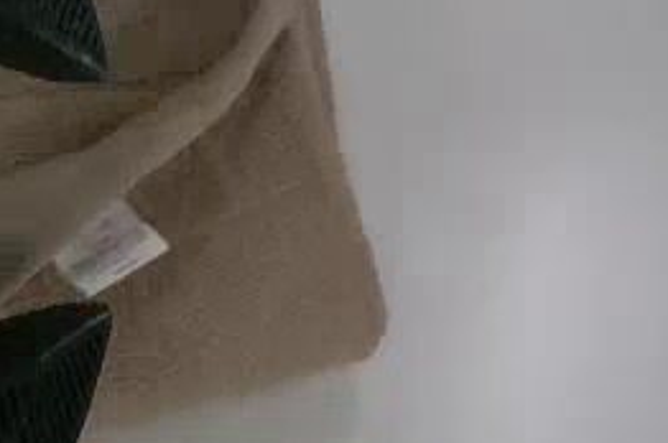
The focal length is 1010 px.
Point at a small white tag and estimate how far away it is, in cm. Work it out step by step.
Location: (118, 243)
Opposite edges: (75, 284), (143, 223)
Span in the image = √((143 − 75)² + (284 − 223)²) = 91 px
True span ≈ 2.8 cm
Depth = focal length × true span ÷ span in the image = 1010 × 2.8 ÷ 91 = 31.1 cm
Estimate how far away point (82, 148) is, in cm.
30.9
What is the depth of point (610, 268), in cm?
46.0
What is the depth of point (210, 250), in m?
0.330
